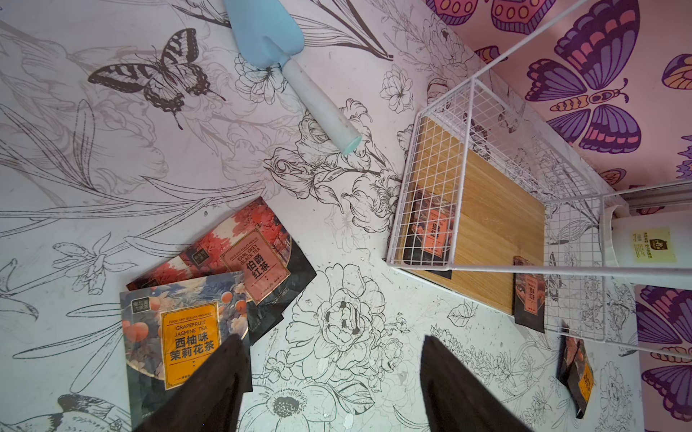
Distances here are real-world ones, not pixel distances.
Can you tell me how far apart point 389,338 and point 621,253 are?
1.846 feet

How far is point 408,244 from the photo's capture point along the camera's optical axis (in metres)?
0.274

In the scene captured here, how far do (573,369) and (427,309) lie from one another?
32.8 cm

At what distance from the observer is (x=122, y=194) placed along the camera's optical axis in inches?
7.12

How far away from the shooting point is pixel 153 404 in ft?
0.552

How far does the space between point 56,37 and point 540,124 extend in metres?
0.685

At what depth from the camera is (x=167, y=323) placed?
17.5 centimetres

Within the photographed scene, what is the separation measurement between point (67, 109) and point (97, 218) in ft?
0.253

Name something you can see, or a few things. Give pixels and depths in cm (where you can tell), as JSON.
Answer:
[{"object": "Earl Grey sachet", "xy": [254, 257], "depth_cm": 20.8}, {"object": "overhanging sachet", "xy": [530, 296], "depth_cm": 35.5}, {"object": "caged sachet", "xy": [431, 231]}, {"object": "lone sachet", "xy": [577, 373], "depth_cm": 39.8}, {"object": "orange-label sachet", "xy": [187, 336], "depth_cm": 17.8}]

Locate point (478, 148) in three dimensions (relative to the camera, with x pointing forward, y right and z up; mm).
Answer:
(380, 226, 93)

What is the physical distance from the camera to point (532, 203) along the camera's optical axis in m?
0.404

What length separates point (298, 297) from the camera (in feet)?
0.745

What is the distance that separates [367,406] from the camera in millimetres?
241

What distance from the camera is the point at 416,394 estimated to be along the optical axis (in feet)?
0.880

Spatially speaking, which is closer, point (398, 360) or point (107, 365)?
point (107, 365)

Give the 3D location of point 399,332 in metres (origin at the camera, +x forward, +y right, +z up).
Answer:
(0.269, 0.072, -0.125)

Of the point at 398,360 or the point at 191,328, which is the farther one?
the point at 398,360

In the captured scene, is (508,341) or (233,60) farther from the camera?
(508,341)
